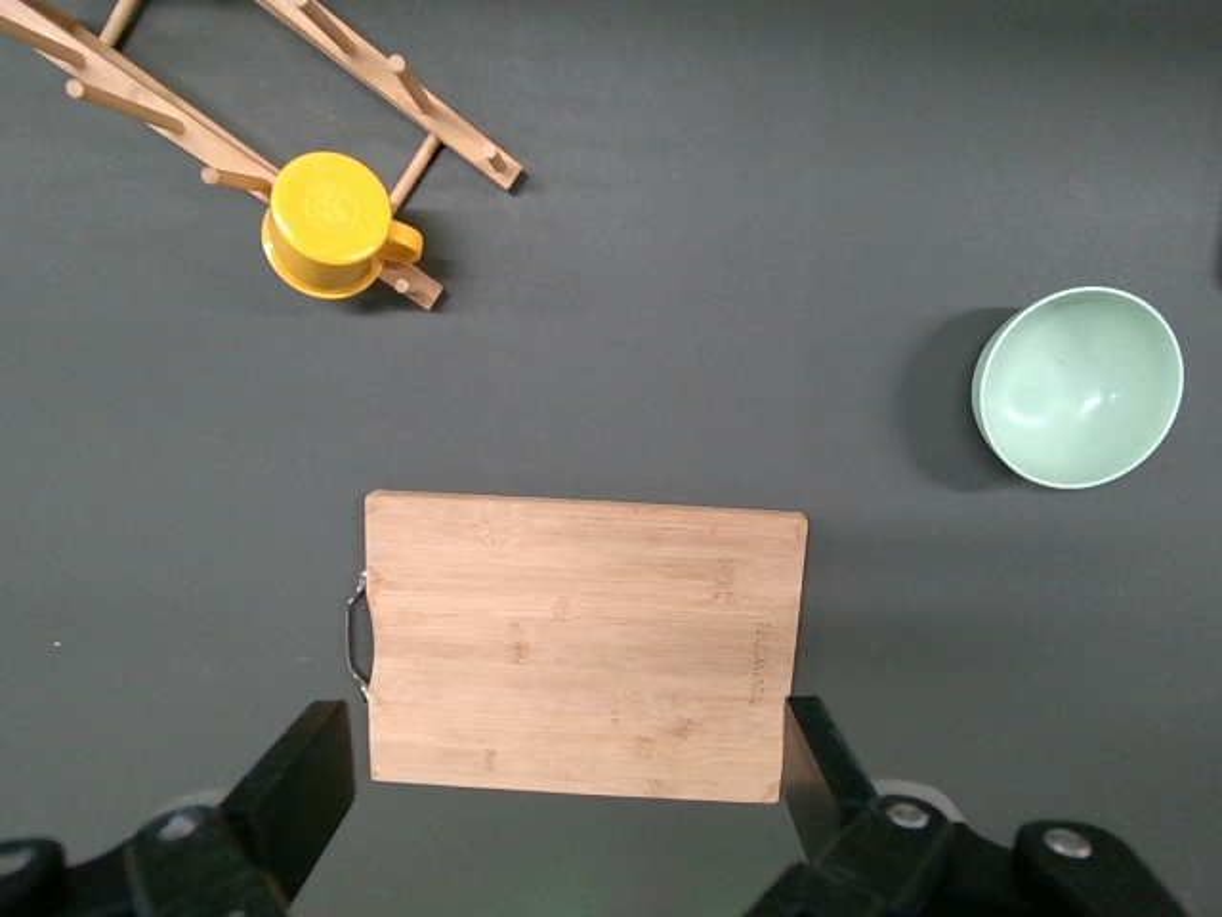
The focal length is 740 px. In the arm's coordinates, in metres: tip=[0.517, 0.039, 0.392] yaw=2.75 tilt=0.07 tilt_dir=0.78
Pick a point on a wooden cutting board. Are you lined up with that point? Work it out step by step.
Wooden cutting board: at (569, 644)
Spot straight below the gripper: (618, 468)
Offset right in the picture ≈ -0.039 m
Offset up in the picture ≈ -0.136 m
Picture right, in the arm's axes = (cos(yaw), sin(yaw)) = (cos(2.75), sin(2.75)) = (-0.924, 0.382)
Picture up, in the arm's axes = (-sin(yaw), cos(yaw)) = (-0.382, -0.924)
Move = offset right × picture right + offset up × picture up = -0.039 × (-0.924, 0.382) + (-0.136) × (-0.382, -0.924) = (0.088, 0.111) m
Target = tip + move = (0.517, 0.039) + (0.088, 0.111) = (0.605, 0.150) m
Length of the move = √(0.088² + 0.111²) = 0.142 m
Lined up (within 0.02 m)? 0.142 ≥ 0.02, so no
